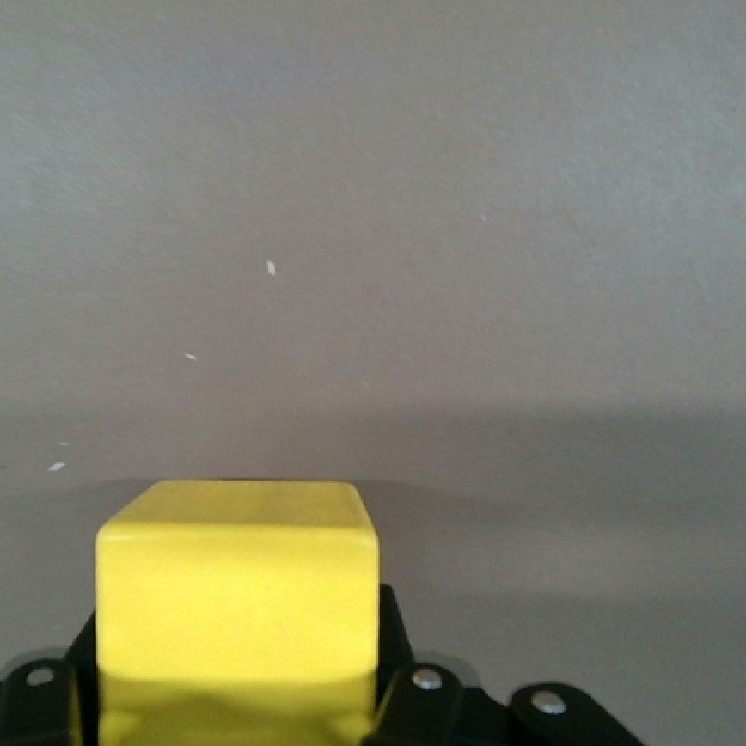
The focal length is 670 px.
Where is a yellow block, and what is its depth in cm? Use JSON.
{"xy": [239, 587], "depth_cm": 11.4}
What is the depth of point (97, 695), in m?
0.129
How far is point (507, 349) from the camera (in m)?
0.172
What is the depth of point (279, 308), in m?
0.172
